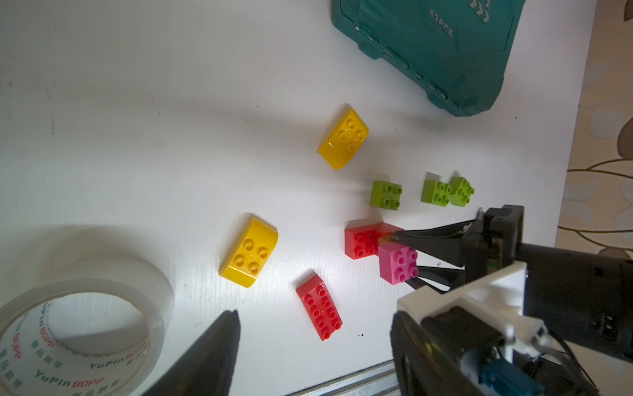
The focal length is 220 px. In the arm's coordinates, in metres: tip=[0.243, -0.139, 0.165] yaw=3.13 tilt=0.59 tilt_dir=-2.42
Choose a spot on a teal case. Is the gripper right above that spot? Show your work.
Teal case: pixel (445, 42)
Going straight down, the gripper lands at: (255, 242)
Gap right in the picture ≈ 0.201 m
Gap up in the picture ≈ 0.195 m
Picture right, in the arm's axes = (cos(yaw), sin(yaw)) = (cos(3.13), sin(3.13)) = (-1.000, 0.012)
Picture up, in the arm's axes = (-sin(yaw), cos(yaw)) = (-0.012, -1.000)
Move = gap right × picture right + gap up × picture up = 0.201 × (-1.000, 0.012) + 0.195 × (-0.012, -1.000) = (-0.203, -0.193) m
Target = tip + move = (0.243, -0.139) + (-0.203, -0.193) = (0.040, -0.332) m
Length of the move = √((-0.203)² + (-0.193)²) = 0.280 m
Lined up (within 0.02 m)? 0.280 ≥ 0.02, so no
